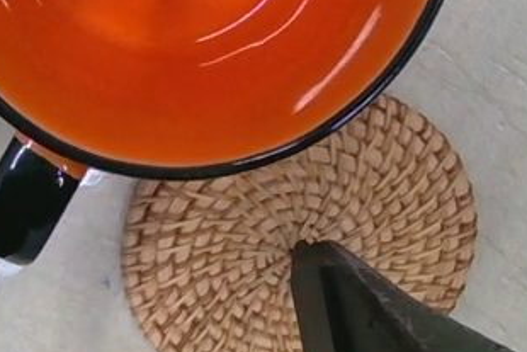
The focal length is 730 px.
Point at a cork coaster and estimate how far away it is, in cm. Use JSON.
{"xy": [369, 191], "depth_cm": 21.3}
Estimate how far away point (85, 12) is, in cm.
17.8
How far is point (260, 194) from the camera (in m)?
0.211
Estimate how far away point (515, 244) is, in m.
0.229
